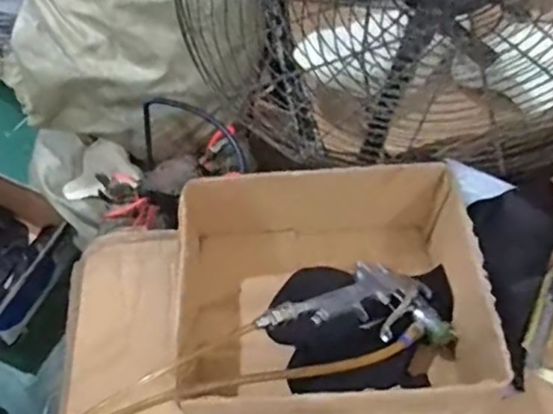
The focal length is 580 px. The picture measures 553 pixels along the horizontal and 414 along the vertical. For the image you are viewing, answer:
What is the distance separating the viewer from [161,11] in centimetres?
113.5

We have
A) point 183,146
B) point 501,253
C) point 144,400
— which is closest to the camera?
point 144,400

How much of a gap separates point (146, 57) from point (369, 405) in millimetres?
863

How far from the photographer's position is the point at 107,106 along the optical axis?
4.051 ft

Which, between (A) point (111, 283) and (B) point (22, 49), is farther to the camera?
(B) point (22, 49)

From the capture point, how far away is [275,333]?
0.69 m

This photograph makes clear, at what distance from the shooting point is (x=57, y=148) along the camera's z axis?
1.50 metres

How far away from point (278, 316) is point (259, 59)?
0.83 metres

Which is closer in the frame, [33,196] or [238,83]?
[238,83]

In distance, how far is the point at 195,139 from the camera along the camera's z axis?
1271 millimetres

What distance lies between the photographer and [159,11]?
3.728 feet

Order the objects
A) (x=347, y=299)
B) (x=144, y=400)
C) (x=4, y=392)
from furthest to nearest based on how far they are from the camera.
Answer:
1. (x=4, y=392)
2. (x=347, y=299)
3. (x=144, y=400)

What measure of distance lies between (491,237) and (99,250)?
519mm

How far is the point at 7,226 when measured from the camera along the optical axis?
1.57m

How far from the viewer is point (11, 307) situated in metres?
1.38

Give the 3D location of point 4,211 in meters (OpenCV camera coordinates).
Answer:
(-0.772, 0.012, 1.574)

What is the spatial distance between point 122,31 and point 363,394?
883 mm

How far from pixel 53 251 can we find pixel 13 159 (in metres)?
0.53

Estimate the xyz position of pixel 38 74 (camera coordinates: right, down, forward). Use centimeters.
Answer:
(-49.7, -27.7, 117.3)

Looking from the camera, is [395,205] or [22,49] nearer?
[395,205]

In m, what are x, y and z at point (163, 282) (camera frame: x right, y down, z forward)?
(-0.154, 0.102, 0.773)

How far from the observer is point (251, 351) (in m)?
0.72

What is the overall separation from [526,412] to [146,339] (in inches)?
17.90
